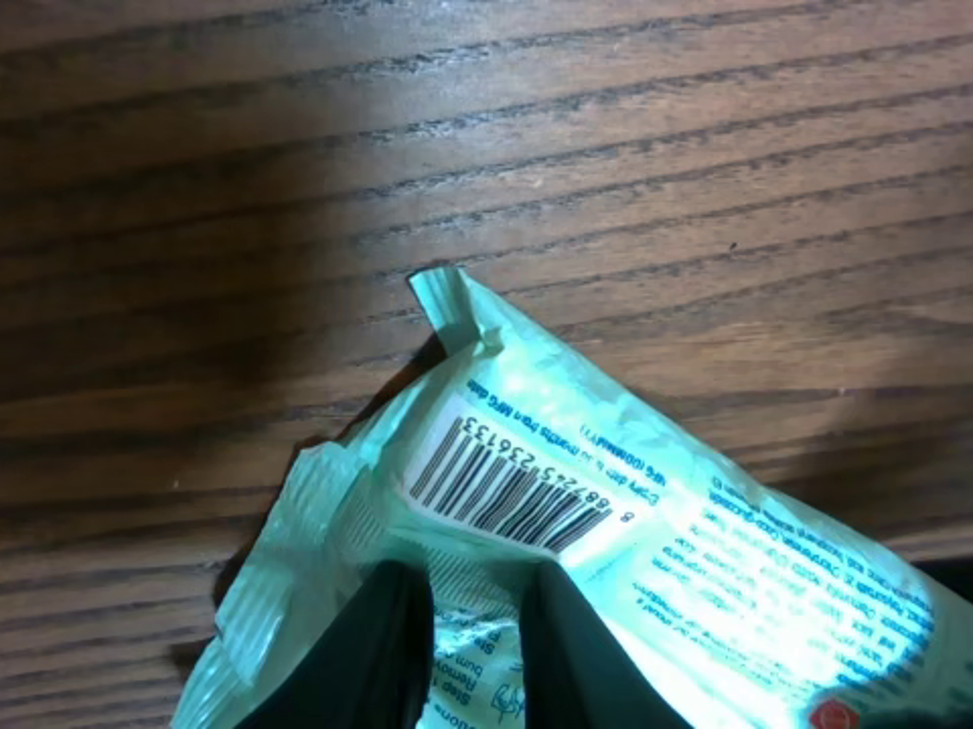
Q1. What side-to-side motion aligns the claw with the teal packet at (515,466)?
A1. 9 millimetres to the right

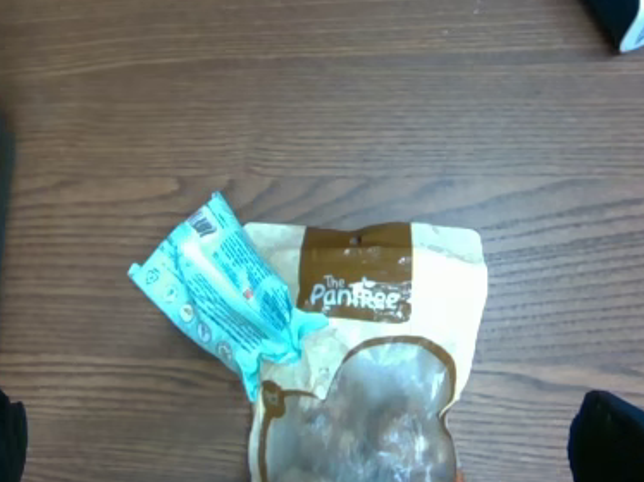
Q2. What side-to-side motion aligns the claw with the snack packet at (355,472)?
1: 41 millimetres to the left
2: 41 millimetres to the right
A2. 2

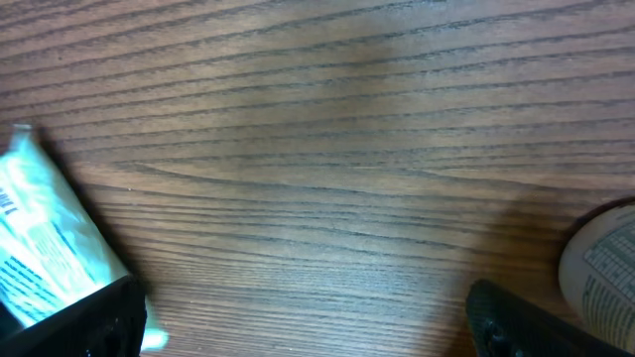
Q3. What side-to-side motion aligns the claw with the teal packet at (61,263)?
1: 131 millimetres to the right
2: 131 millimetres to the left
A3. 2

